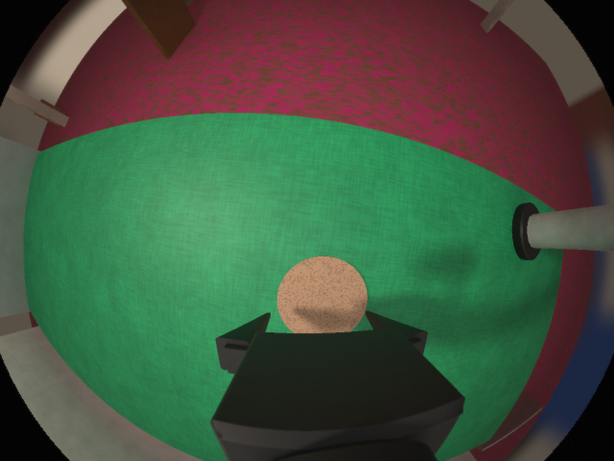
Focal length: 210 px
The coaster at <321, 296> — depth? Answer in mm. 191 mm or so.
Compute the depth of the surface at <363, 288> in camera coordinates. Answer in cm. Somewhere near 19.1 cm.
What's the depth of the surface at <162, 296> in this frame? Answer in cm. 19.6 cm.
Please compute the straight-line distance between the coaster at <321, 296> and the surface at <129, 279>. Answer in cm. They're about 25.0 cm apart.
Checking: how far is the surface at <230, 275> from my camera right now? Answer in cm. Roughly 19.6 cm.
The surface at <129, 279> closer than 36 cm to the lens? yes
